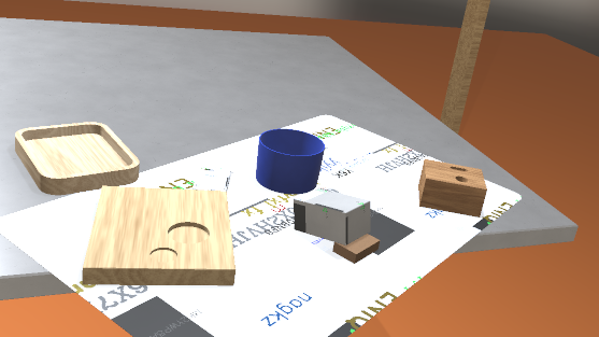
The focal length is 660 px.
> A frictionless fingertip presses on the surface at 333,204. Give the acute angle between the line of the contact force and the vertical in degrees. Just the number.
13
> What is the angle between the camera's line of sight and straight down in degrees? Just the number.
65
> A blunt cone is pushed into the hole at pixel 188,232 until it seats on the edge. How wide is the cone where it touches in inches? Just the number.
2
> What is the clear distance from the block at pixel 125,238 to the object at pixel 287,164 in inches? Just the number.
3
